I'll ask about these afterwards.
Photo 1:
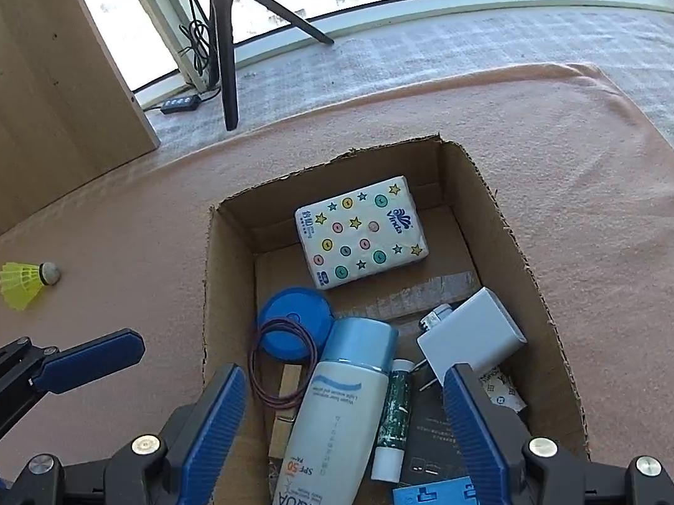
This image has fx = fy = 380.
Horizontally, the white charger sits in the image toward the right.
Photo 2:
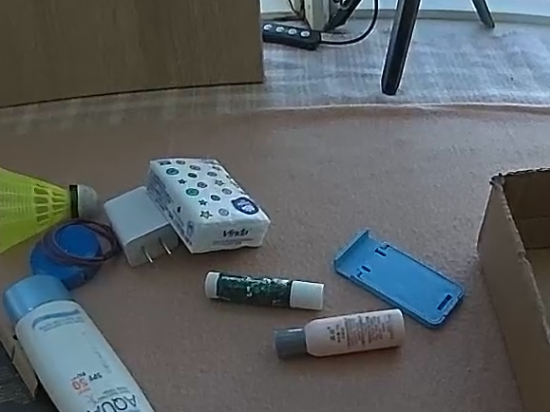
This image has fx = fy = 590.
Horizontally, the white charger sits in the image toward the left.
